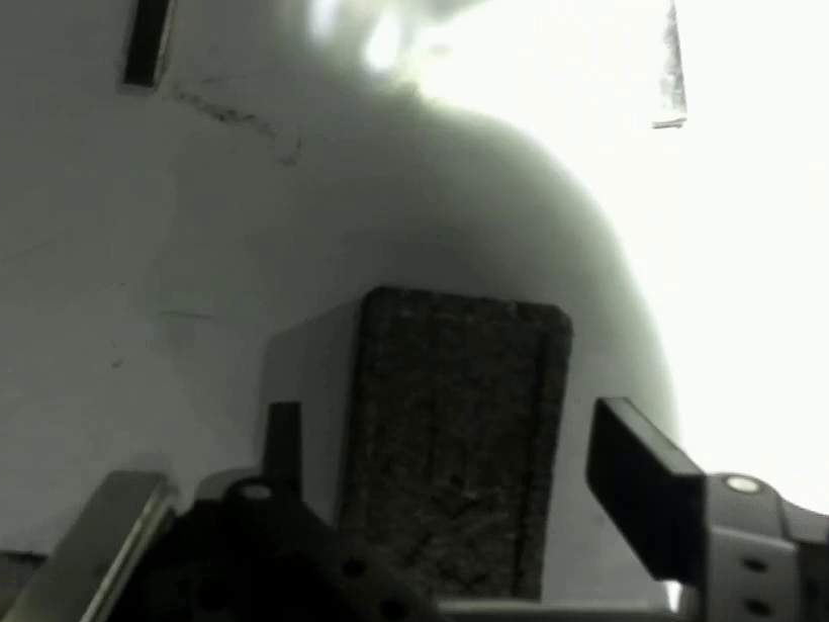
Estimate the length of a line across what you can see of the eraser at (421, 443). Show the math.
Physical size ≈ 5.5 cm
Endpoints: (346, 434), (554, 459)
Size in pixels = √((554 - 346)² + (459 - 434)²) = 209 px
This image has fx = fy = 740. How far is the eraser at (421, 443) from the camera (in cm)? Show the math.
Distance from the camera = focal length · physical size / size in pixels = 740 · 5.5 / 209 = 19.5 cm
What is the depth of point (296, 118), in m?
0.206
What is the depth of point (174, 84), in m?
0.208
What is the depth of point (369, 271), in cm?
20.4
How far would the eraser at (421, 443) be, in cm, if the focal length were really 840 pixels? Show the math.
Distance from the camera = focal length · physical size / size in pixels = 840 · 5.5 / 209 = 22.1 cm
